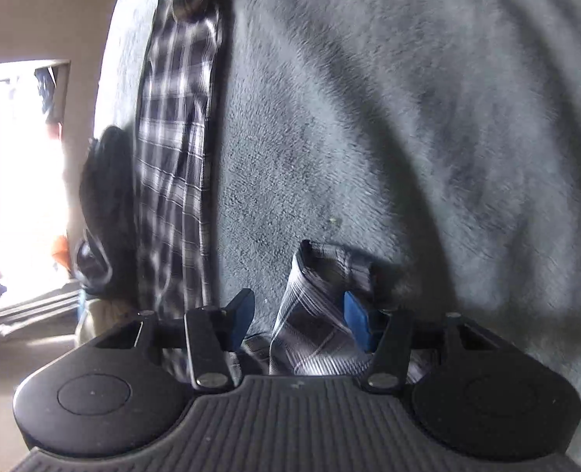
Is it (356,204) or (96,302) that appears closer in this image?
(356,204)

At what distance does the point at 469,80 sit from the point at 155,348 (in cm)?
15.3

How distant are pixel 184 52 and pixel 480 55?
272 mm

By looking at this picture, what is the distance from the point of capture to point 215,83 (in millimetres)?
215

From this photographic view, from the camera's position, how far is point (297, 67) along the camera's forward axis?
156mm

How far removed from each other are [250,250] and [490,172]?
164 mm

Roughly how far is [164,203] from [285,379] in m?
0.292

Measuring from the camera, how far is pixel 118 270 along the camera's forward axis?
42.8cm

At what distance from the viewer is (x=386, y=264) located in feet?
0.445

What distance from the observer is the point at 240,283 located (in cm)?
22.6

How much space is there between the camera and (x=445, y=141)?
4.21 inches

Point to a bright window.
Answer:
(21, 173)

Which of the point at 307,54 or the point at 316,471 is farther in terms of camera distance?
the point at 307,54

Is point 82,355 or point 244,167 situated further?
point 244,167

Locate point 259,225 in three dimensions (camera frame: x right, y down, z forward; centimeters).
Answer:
(-2.1, -0.7, 20.0)

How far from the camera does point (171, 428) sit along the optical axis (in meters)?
0.043

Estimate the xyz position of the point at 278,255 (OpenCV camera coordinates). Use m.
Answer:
(-0.008, 0.013, 0.191)

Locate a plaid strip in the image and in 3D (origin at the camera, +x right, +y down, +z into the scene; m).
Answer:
(175, 161), at (-0.117, -0.076, 0.272)

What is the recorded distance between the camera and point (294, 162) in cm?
16.9
